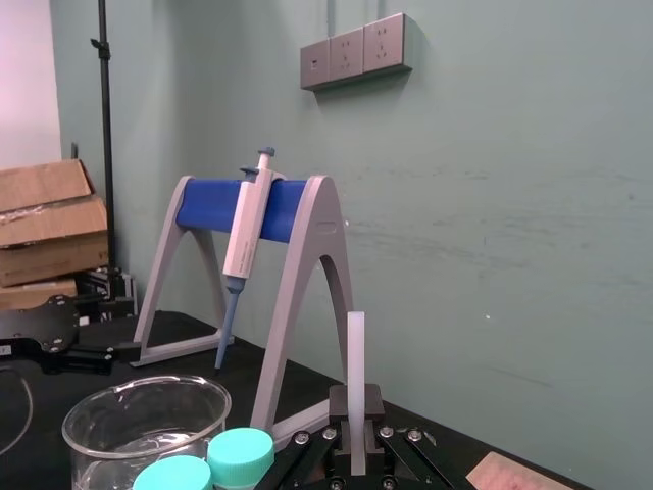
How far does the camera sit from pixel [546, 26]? 574 mm
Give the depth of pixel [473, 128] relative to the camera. 658 mm
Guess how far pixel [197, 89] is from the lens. 1204 mm
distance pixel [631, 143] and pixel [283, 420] 562 mm
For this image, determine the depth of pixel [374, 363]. 840 mm
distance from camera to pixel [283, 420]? 457 mm
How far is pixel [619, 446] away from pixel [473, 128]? 516 mm
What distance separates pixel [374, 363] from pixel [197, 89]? 949 mm
